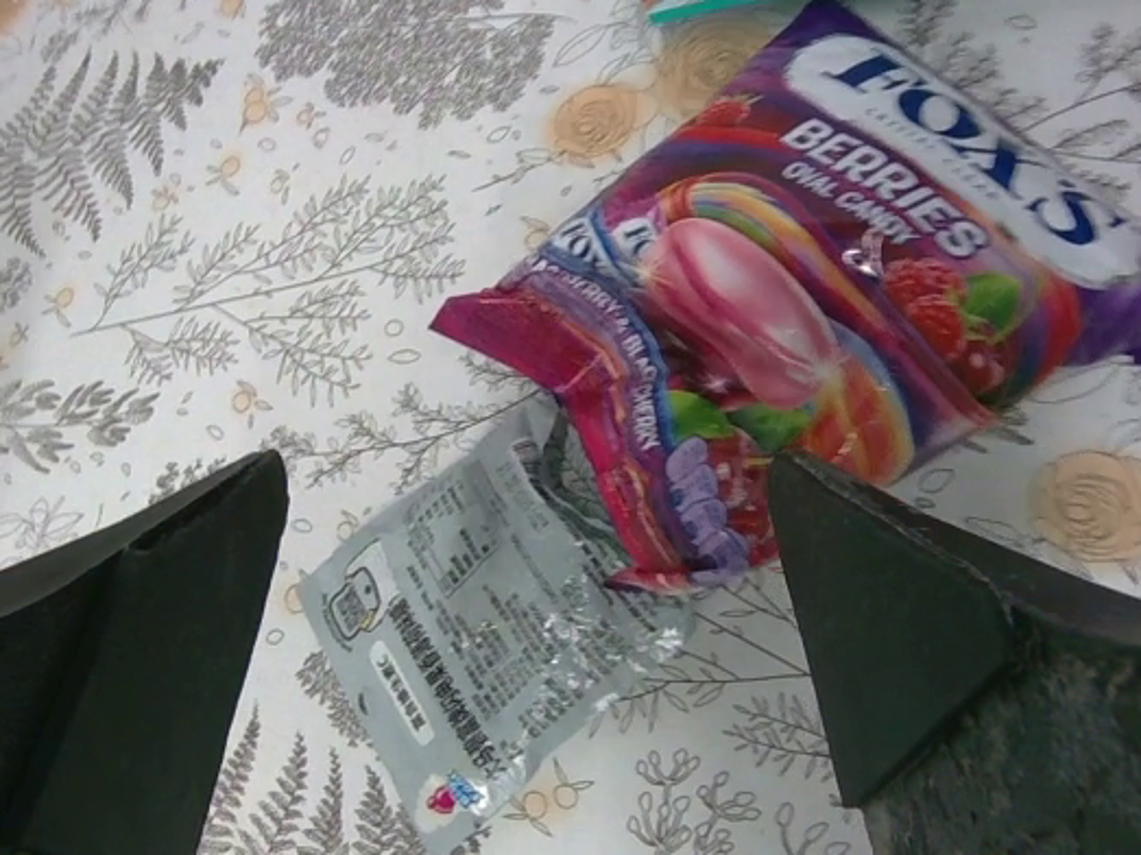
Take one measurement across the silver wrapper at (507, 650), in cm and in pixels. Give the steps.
Actual size ~ 8.4 cm
Edges: (395, 502), (570, 733)
Apparent size = sqrt((570 - 395)**2 + (733 - 502)**2) = 290 px
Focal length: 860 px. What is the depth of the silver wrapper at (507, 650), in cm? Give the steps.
Distance from the camera = focal length * actual size / apparent size = 860 * 8.4 / 290 = 24.9 cm
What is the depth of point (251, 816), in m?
0.252
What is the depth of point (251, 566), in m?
0.132
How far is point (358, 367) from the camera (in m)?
0.283
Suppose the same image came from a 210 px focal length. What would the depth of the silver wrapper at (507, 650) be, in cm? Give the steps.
Distance from the camera = focal length * actual size / apparent size = 210 * 8.4 / 290 = 6.1 cm
